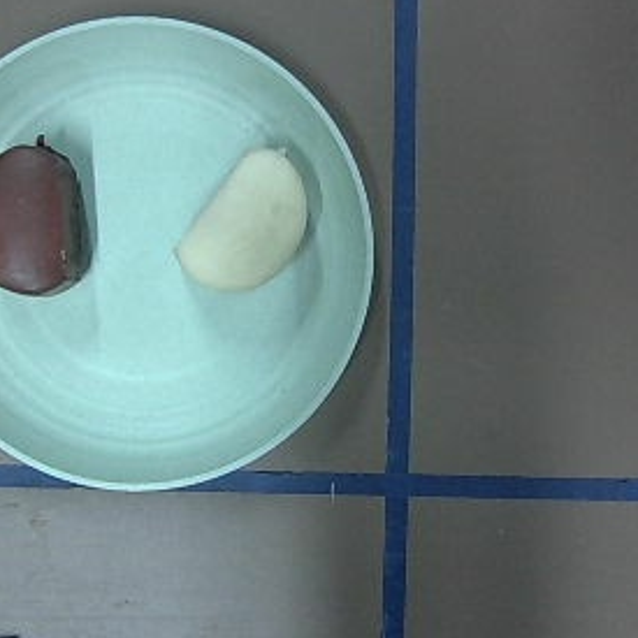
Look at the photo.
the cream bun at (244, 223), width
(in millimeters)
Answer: Somewhere near 42mm.
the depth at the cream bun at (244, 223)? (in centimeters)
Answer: It's 44.1cm away.
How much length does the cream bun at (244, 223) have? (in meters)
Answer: About 0.060m, I think.
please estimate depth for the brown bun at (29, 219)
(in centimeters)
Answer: I'd estimate 43.6cm.
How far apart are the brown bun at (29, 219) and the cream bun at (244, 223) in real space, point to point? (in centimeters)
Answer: I get 8.8cm.
